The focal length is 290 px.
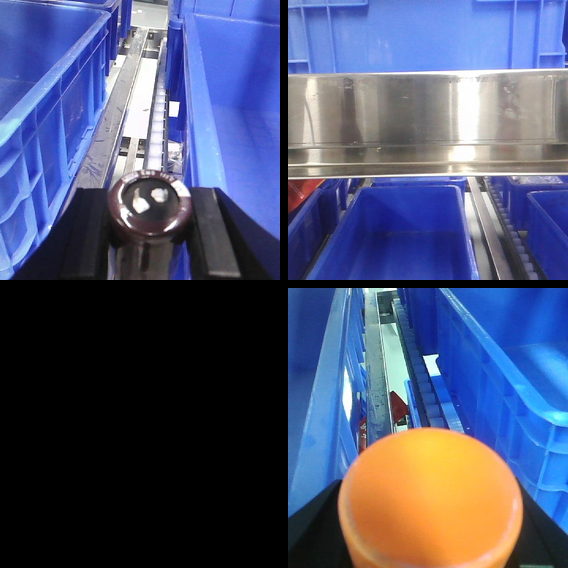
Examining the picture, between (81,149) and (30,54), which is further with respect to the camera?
(30,54)

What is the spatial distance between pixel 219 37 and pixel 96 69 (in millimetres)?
212

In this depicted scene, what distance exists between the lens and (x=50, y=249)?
0.08 m

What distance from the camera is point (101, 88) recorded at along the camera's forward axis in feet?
1.65

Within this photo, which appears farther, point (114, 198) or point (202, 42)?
point (202, 42)

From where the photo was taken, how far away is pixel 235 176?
1.333 ft

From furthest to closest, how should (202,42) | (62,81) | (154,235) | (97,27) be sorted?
(202,42) > (97,27) > (62,81) > (154,235)

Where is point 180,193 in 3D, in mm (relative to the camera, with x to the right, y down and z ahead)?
(13, 18, 98)

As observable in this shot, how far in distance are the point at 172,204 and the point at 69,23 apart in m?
0.48

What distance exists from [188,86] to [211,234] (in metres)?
0.20

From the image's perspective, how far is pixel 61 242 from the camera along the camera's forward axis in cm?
8.1

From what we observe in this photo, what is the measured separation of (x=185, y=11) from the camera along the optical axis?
48.7 cm

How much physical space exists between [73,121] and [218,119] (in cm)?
26.0

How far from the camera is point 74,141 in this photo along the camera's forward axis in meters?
0.40

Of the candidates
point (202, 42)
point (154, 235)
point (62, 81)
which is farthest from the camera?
point (202, 42)

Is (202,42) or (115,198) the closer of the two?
(115,198)

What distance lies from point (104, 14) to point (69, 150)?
226mm

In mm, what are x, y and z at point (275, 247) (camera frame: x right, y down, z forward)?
(33, 27, 74)

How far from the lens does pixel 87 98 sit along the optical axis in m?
0.44

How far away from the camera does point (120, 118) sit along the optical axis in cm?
48.6

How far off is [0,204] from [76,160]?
0.18 meters

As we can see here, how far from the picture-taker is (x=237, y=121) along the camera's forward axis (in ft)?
1.67

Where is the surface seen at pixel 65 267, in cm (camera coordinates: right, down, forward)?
(-1.7, 3.0, 7.1)
